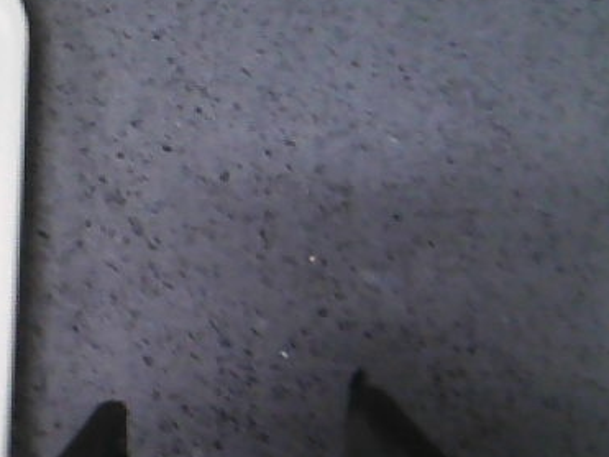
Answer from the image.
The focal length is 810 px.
Report the depth value at the spot at 196,260. Give it in cm. Just the number. 25.8
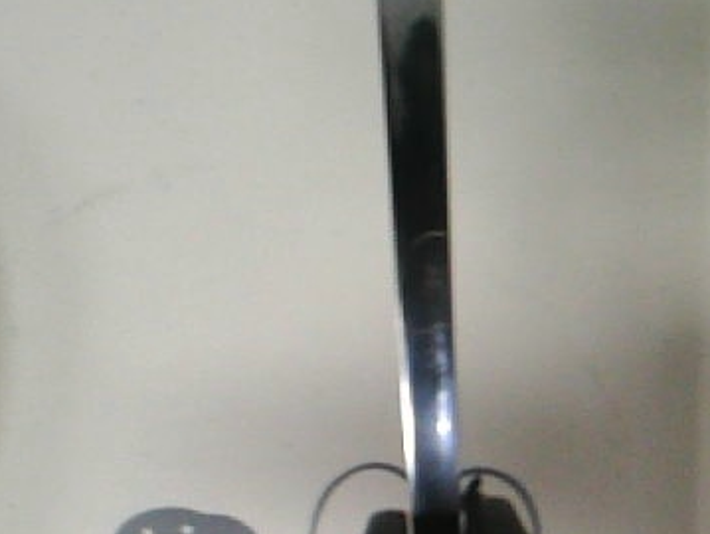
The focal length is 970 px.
Report the depth value at the spot at 28,178. Give it in cm. Just the number. 21.9
